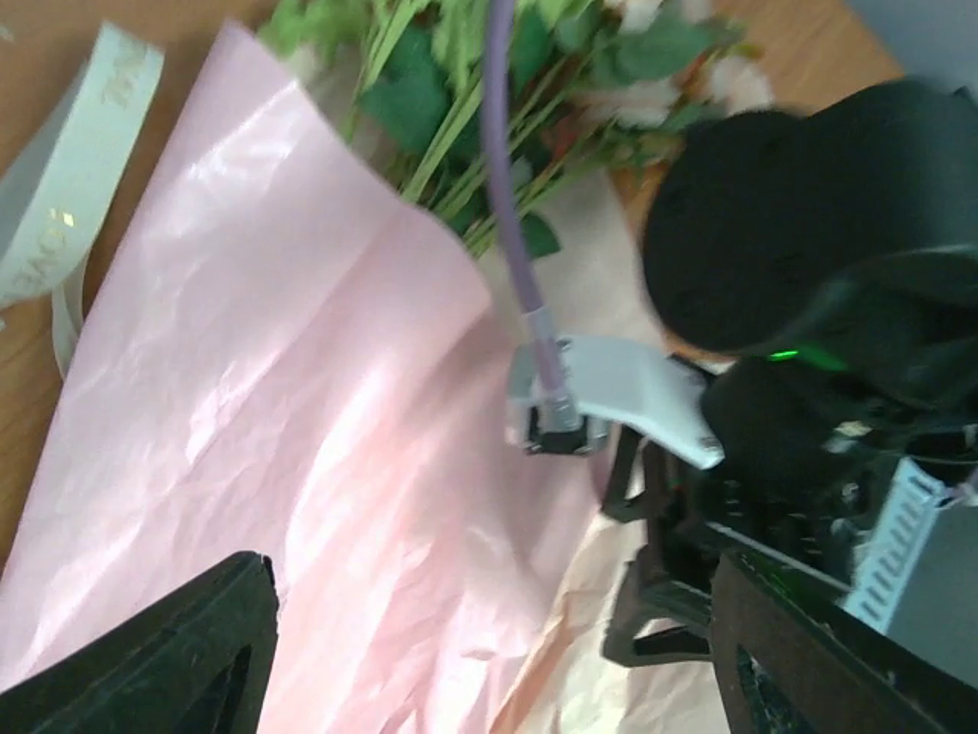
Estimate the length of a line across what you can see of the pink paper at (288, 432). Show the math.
Actual size: about 25.0 cm
Endpoints: (81, 340), (571, 559)
Size in pixels = sqrt((571 - 81)^2 + (559 - 340)^2) = 537 px
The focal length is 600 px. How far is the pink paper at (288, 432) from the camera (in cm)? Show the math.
Depth = focal length * actual size / size in pixels = 600 * 25.0 / 537 = 27.9 cm
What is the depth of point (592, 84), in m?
0.312
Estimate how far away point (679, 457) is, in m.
0.216
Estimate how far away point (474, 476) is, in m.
0.303
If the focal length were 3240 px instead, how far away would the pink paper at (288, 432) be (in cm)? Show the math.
Depth = focal length * actual size / size in pixels = 3240 * 25.0 / 537 = 150.8 cm
